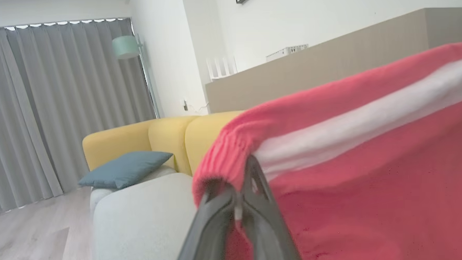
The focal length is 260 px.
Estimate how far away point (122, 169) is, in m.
1.655
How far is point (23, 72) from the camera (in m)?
2.976
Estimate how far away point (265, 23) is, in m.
1.576
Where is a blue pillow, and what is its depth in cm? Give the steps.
Location: (128, 168)
Opposite edges: (93, 186), (164, 152)
Size in the image = √((164 - 93)² + (186 - 152)²) = 79 px
Physical size ≈ 51.1 cm
Depth = focal length · physical size / size in the image = 260 · 51.1 / 79 = 168.2 cm
